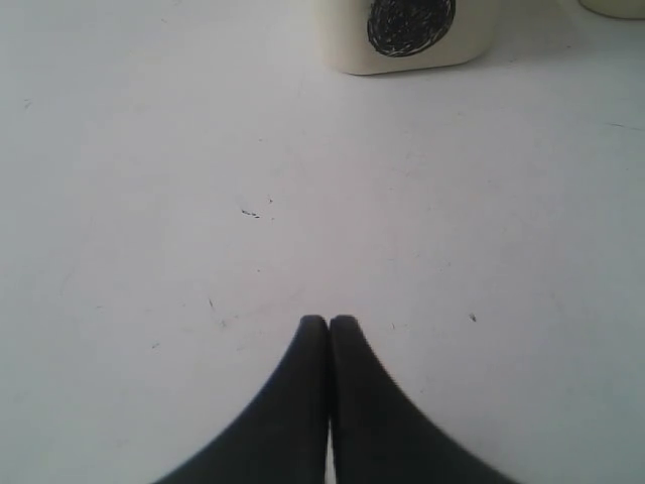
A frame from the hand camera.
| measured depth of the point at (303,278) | 11 in. |
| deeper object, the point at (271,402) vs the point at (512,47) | The point at (512,47). |
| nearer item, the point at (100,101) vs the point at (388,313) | The point at (388,313). |
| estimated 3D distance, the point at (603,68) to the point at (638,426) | 12 in. |
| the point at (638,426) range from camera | 8 in. |
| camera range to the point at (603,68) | 16 in. |
